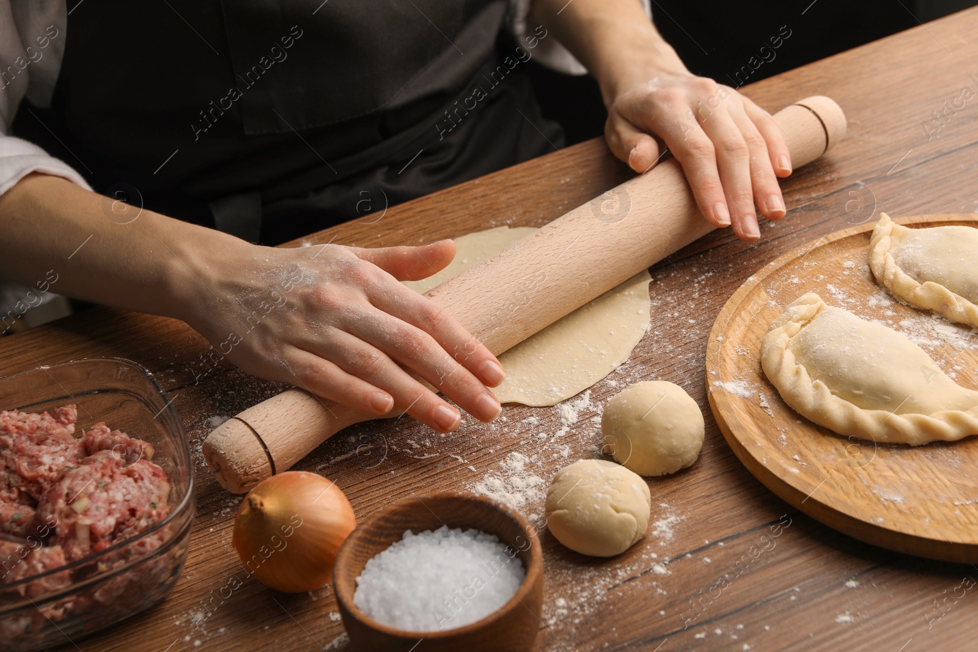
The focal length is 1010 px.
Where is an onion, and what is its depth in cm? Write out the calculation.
Position in the image: (293, 530)
Edges: (261, 581), (325, 478)
Span in pixels = √((325 - 261)² + (581 - 478)²) = 121 px
Physical span ≈ 5.4 cm
Distance = focal length · physical span / span in pixels = 1010 · 5.4 / 121 = 45.1 cm
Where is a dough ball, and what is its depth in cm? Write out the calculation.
Position in the image: (598, 508)
Edges: (547, 498), (648, 515)
Span in pixels = √((648 - 547)² + (515 - 498)²) = 102 px
Physical span ≈ 4.7 cm
Distance = focal length · physical span / span in pixels = 1010 · 4.7 / 102 = 46.5 cm
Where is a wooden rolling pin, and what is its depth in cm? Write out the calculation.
Position in the image: (521, 291)
Edges: (213, 467), (839, 110)
Span in pixels = √((839 - 213)² + (467 - 110)²) = 721 px
Physical span ≈ 41.5 cm
Distance = focal length · physical span / span in pixels = 1010 · 41.5 / 721 = 58.1 cm
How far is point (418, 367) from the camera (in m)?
0.524
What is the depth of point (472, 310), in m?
0.558
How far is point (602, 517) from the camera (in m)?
0.447
